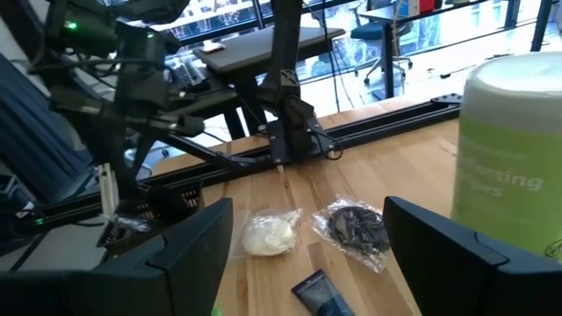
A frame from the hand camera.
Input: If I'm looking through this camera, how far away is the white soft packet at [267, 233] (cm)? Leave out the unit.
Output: 40.0
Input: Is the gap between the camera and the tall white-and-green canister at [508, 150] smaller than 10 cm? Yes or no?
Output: no
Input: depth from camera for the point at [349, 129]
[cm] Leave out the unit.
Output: 63.2
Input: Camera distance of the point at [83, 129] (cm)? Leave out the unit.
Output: 48.4
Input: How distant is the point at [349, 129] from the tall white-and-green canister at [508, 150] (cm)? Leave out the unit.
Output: 41.1
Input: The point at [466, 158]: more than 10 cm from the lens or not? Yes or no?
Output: yes
